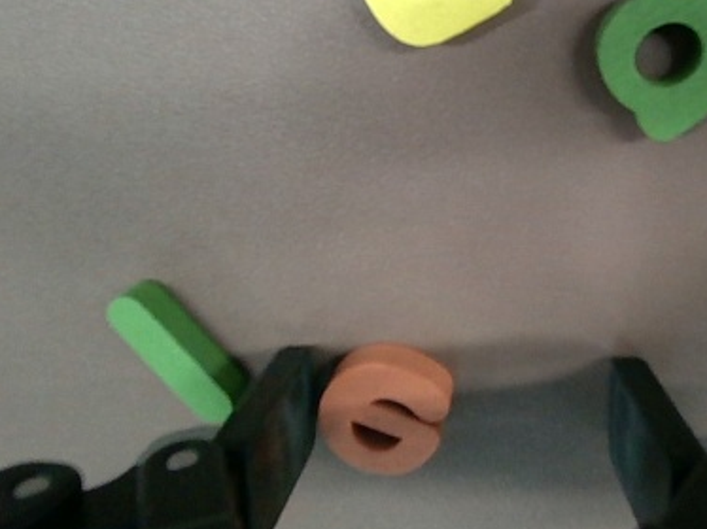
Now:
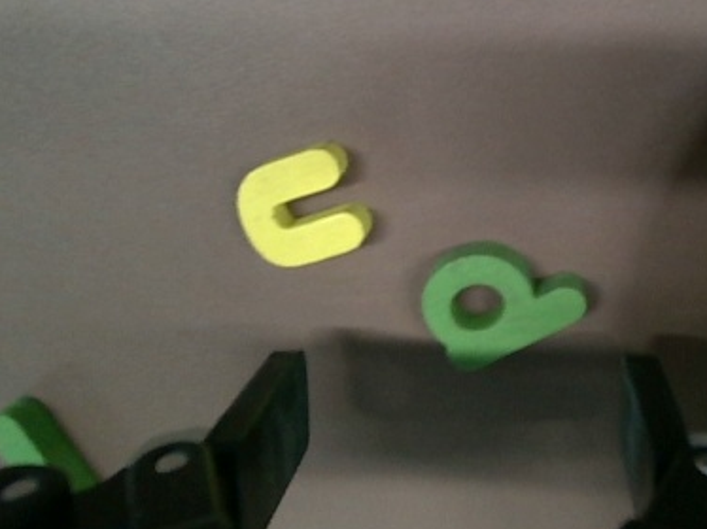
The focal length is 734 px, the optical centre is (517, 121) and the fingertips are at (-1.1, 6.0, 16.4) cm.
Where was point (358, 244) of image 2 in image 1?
out of view
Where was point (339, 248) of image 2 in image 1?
[488, 9]
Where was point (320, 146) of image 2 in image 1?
out of view
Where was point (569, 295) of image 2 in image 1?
out of view
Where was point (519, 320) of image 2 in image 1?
out of view
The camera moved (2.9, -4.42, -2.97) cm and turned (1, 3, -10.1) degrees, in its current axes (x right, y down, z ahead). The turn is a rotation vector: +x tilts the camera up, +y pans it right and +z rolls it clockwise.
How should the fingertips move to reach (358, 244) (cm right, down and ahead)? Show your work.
In image 1: out of view, so can't triangulate
Estimated depth: about 15.1 cm
Right of the camera = (x - centre x) * depth / focal length = (358 - 517) * 15.1 / 734 = -3.3 cm
Down from the camera = (y - centre y) * depth / focal length = (244 - 121) * 15.1 / 734 = 2.5 cm
From the fingertips = (right, down, depth) - fingertips = (-3.3, 2.5, 15.1) - (-1.1, 6.0, 16.4) = (-2.2, -3.5, -1.3) cm
Between the fingers? no
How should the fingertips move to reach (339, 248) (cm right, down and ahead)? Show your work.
In image 1: (488, 9)
Lens distortion: small
With the camera's turn undone = (488, 9) rotated by (-1, -3, 10.1) degrees = (469, 15)
Parallax in y = 15 - 248 = -233 px
Pixels from centre = 15 - 121 = -106 px
Depth = (focal length * move down - pixels from centre * move ahead) / parallax = (734 * (-4.42) - (-106) * (-2.97)) / (-233) = (-3244.28 - 314.82) / (-233) = -3559.1 / (-233) = 15.3 cm
Right of the camera = (x - centre x) * depth / focal length = (339 - 517) * 15.3 / 734 = -3.7 cm
Down from the camera = (y - centre y) * depth / focal length = (248 - 121) * 15.3 / 734 = 2.6 cm
From the fingertips = (right, down, depth) - fingertips = (-3.7, 2.6, 15.3) - (-1.1, 6.0, 16.4) = (-2.6, -3.4, -1.1) cm
Between the fingers? no
